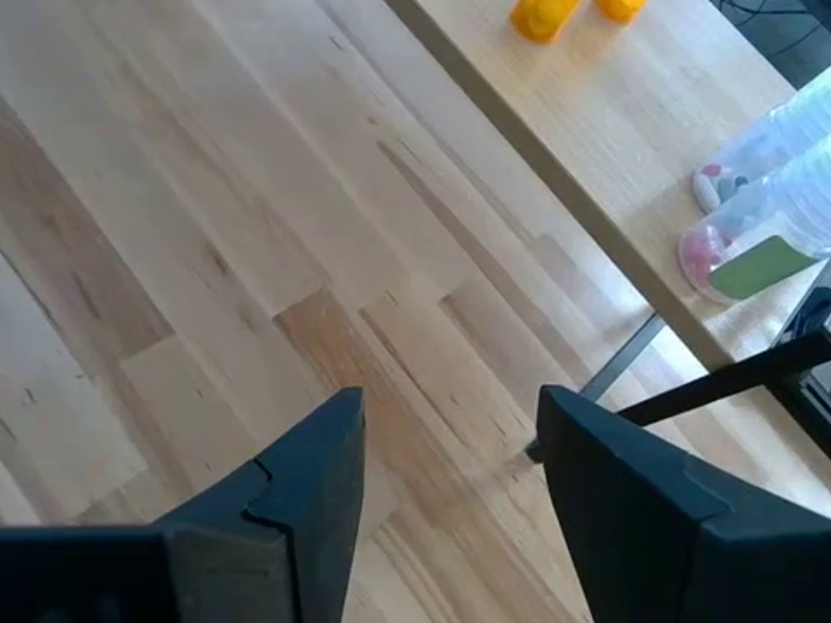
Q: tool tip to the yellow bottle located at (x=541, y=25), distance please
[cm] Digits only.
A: 19.2
